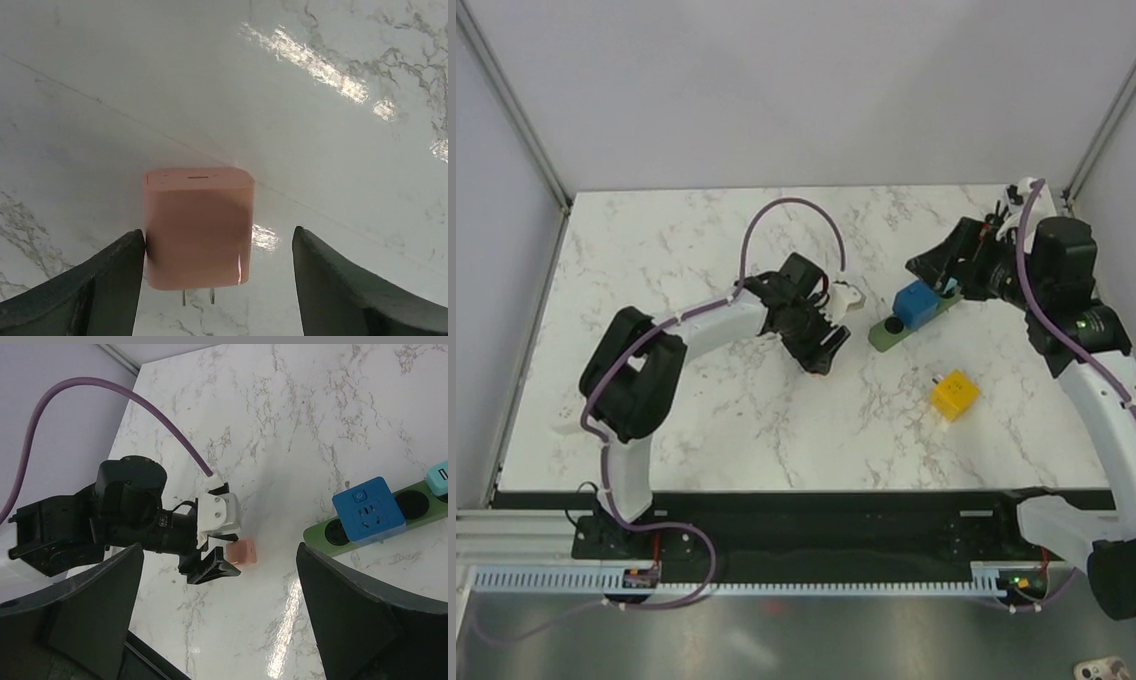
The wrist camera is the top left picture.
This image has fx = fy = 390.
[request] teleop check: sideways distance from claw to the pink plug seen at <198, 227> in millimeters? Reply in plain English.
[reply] Just about 7 mm to the left.
